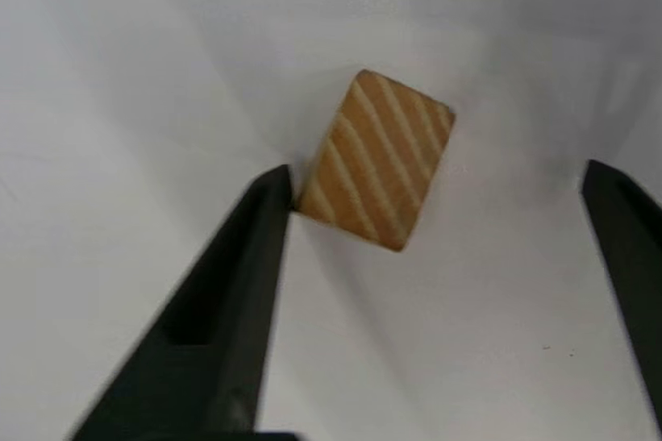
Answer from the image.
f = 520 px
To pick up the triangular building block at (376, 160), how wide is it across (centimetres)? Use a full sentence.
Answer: The breadth of the triangular building block at (376, 160) is about 3 cm.
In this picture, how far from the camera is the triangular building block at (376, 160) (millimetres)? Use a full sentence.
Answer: The estimated depth of the triangular building block at (376, 160) from the camera is 120 mm.
